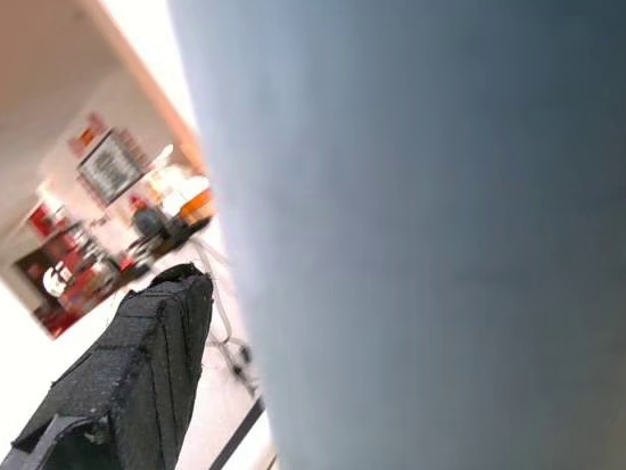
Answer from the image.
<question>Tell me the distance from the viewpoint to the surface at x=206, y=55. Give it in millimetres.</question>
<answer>46 mm, roughly.</answer>
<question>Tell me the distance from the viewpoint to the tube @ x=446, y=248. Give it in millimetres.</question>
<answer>41 mm, roughly.</answer>
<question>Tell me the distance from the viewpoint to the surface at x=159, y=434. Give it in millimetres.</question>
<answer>71 mm, roughly.</answer>
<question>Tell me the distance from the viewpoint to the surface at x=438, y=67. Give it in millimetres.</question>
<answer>35 mm, roughly.</answer>
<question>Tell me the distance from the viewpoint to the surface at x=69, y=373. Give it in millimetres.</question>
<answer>67 mm, roughly.</answer>
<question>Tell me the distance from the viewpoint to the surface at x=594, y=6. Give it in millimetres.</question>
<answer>33 mm, roughly.</answer>
